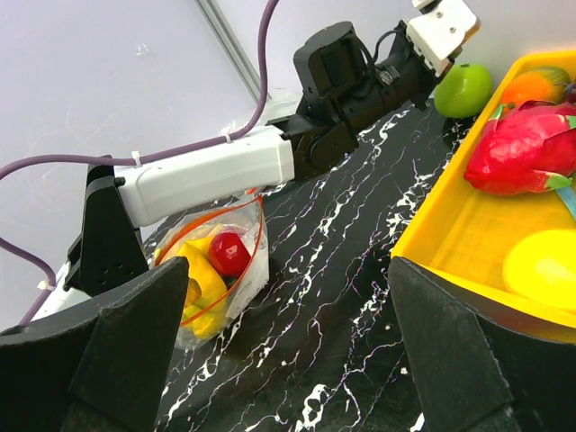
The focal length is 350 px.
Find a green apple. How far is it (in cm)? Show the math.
Location: (463, 94)
Edges: (463, 64), (463, 117)
Span in pixels = 117 - 64 = 53 px
Real span: about 7.5 cm
Depth = focal length * real span / span in pixels = 350 * 7.5 / 53 = 49.5 cm
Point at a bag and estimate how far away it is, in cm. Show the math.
Location: (222, 242)
Edges: (201, 212), (233, 321)
Span in pixels = sqrt((233 - 201)^2 + (321 - 212)^2) = 114 px
Real span: about 15.7 cm
Depth = focal length * real span / span in pixels = 350 * 15.7 / 114 = 48.2 cm
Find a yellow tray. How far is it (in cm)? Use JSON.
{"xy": [463, 231], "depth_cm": 41.0}
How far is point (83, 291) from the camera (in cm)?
33.5
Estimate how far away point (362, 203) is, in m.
0.523
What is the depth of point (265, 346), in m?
0.434
